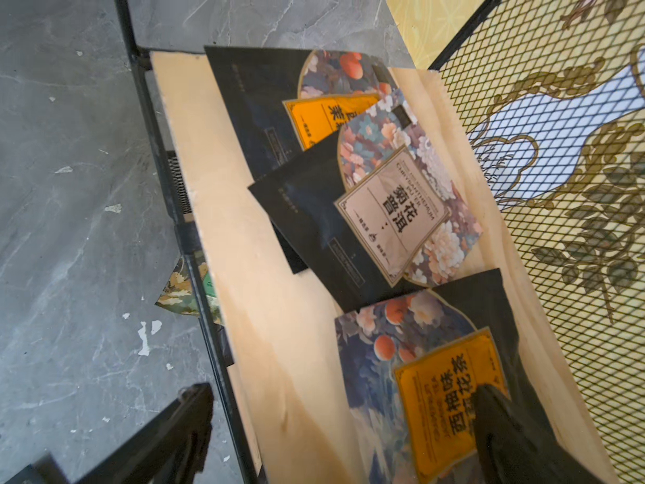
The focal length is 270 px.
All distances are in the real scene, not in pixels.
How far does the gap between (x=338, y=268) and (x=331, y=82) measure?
7.6cm

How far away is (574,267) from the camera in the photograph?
34.4 centimetres

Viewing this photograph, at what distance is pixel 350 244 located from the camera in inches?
3.91

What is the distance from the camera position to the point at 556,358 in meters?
0.132

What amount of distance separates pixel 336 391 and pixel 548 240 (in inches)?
16.44

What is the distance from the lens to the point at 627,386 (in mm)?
327

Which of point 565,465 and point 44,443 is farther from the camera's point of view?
point 44,443

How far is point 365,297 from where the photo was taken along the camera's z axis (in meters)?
0.098

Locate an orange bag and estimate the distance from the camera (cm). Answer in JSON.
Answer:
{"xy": [319, 112], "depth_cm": 11.1}

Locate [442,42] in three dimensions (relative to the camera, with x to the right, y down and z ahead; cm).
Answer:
(18.6, -28.6, 41.0)

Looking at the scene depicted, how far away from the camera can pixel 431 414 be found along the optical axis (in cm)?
9.6

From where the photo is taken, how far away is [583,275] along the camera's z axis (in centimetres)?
33.7

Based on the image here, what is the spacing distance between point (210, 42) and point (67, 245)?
0.241m

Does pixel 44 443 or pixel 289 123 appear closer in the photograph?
pixel 289 123

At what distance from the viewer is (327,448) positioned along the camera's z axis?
3.26 inches

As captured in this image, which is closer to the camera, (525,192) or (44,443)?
(44,443)

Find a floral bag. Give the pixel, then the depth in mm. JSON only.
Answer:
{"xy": [394, 213], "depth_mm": 111}

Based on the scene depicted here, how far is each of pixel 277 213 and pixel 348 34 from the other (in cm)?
42.2

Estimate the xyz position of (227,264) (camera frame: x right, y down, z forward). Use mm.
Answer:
(-30, 7, 88)
